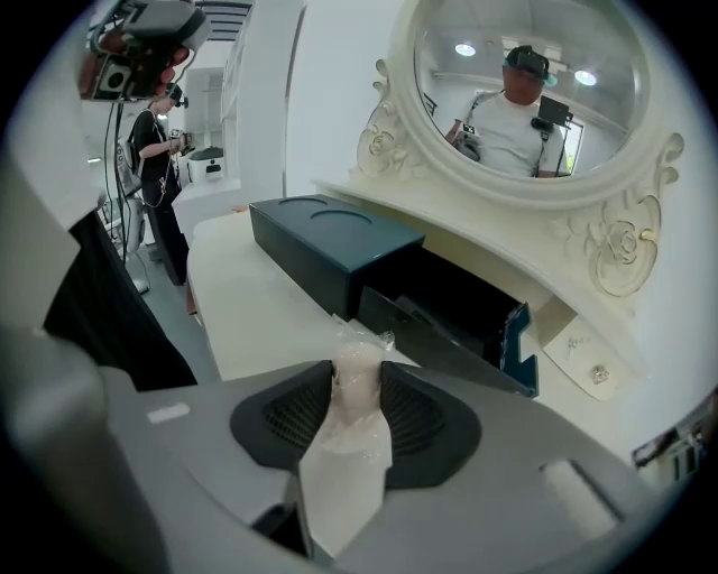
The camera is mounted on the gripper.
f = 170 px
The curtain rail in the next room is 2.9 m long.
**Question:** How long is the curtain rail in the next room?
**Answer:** The curtain rail is 2.9 m long.

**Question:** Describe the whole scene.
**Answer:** A gripper with a whitish piece between its dark pads is in front of a cream dressing table, where a dark teal box stands open. An ornate mirror above reflects a person in a white top wearing a cap and head-mounted gear. Another person in dark clothes stands in the background of the white room.

**Question:** Find the distance between the point near (x=337, y=246) and the spot at pixel (x=274, y=277).
**Answer:** approximately 0.113 m

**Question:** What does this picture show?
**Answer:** A gripper reaches towards a pale dressing table that has a dark box on it and a mirror above.

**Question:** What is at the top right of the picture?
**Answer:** It is a mirror in an ornate cream frame.

